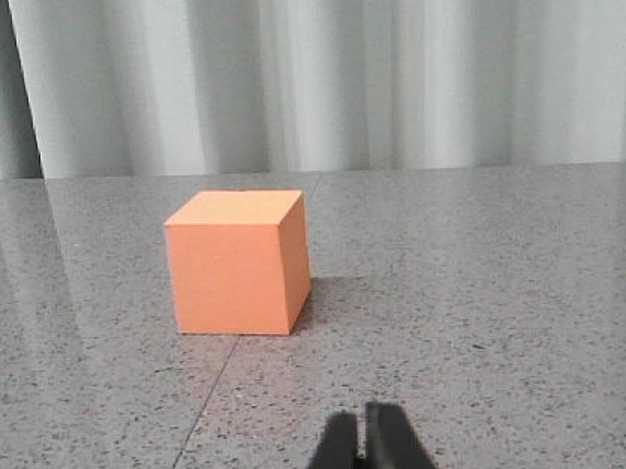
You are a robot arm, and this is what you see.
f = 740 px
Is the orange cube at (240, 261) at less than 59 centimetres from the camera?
yes
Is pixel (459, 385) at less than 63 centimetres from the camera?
yes
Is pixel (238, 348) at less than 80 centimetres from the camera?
yes
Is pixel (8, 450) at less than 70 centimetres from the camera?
yes
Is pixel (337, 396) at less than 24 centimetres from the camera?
no
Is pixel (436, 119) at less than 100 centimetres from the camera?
yes
